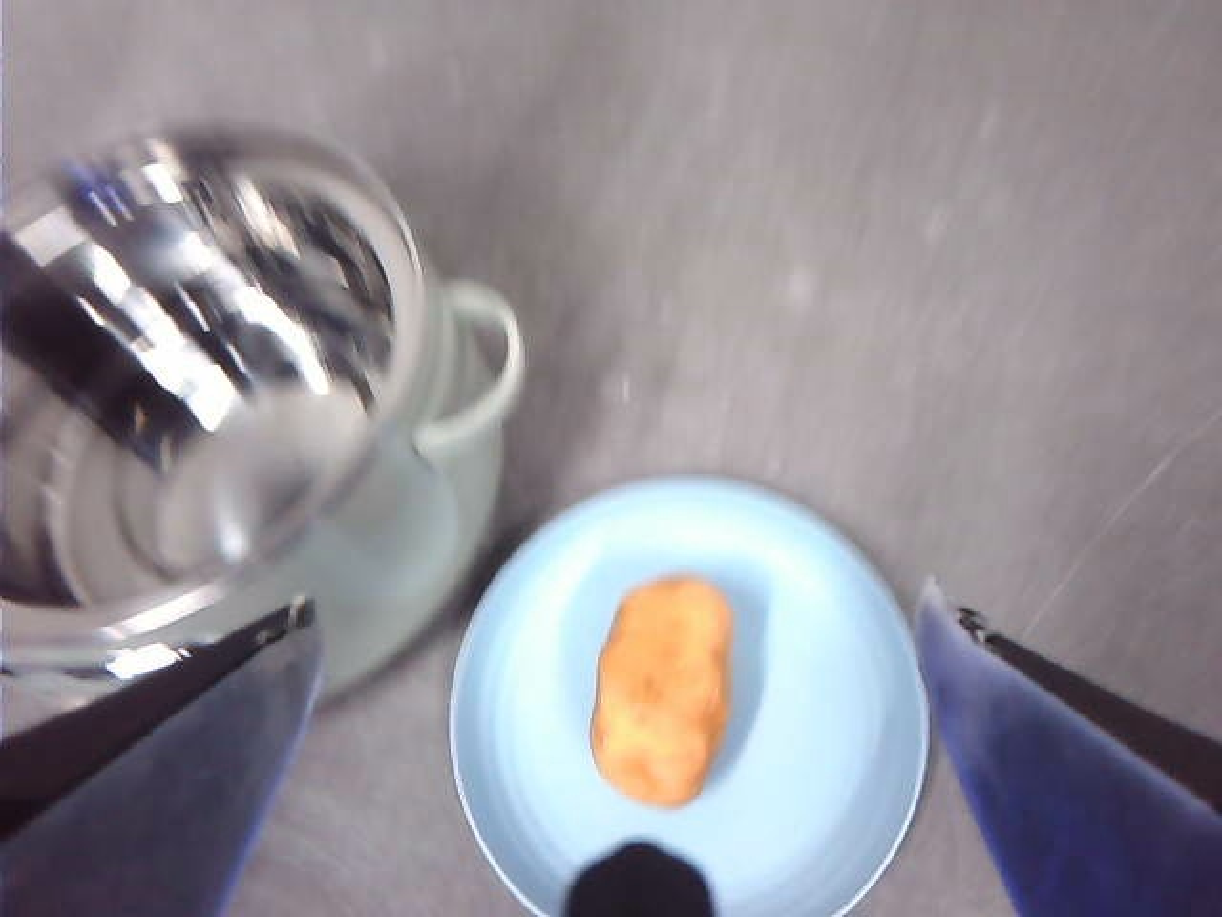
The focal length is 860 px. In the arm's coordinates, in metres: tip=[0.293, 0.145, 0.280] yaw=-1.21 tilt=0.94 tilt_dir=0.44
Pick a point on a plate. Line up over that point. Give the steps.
Plate: pixel (799, 816)
Going straight down, the gripper lands at: (684, 860)
Error right in the image ≈ 0.048 m
Error up in the image ≈ 0.016 m
Image right, in the arm's axes = (cos(yaw), sin(yaw)) = (cos(-1.21), sin(-1.21)) = (0.353, -0.936)
Image up, in the arm's axes = (-sin(yaw), cos(yaw)) = (0.936, 0.353)
Move = error right * image right + error up * image up = 0.048 * (0.353, -0.936) + 0.016 * (0.936, 0.353) = (0.032, -0.039) m
Goal = tip + move = (0.293, 0.145) + (0.032, -0.039) = (0.325, 0.106) m
Length of the move = sqrt(0.032^2 + (-0.039)^2) = 0.050 m
Lined up before moving (within 0.02 m)? 0.050 >= 0.02, so no
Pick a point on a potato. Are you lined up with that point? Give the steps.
Potato: pixel (663, 663)
Going straight down, the gripper lands at: (684, 860)
Error right in the image ≈ -0.004 m
Error up in the image ≈ 0.063 m
Image right, in the arm's axes = (cos(yaw), sin(yaw)) = (cos(-1.21), sin(-1.21)) = (0.353, -0.936)
Image up, in the arm's axes = (-sin(yaw), cos(yaw)) = (0.936, 0.353)
Move = error right * image right + error up * image up = -0.004 * (0.353, -0.936) + 0.063 * (0.936, 0.353) = (0.058, 0.026) m
Goal = tip + move = (0.293, 0.145) + (0.058, 0.026) = (0.351, 0.171) m
Length of the move = sqrt(0.058^2 + 0.026^2) = 0.064 m
Lined up (within 0.02 m)? 0.064 >= 0.02, so no
